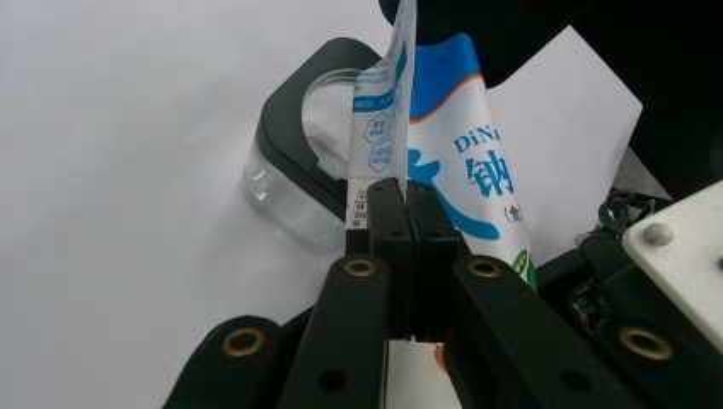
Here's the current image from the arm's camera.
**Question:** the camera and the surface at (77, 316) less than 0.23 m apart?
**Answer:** yes

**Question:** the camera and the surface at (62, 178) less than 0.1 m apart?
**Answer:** no

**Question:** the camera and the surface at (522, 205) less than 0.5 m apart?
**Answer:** yes

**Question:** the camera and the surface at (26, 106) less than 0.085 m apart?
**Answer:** no

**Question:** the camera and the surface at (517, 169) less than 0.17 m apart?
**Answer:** no

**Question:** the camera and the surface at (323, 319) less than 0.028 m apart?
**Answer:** no

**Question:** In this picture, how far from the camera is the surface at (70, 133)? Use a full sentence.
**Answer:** In camera coordinates, the surface at (70, 133) has a depth of 0.188 m.

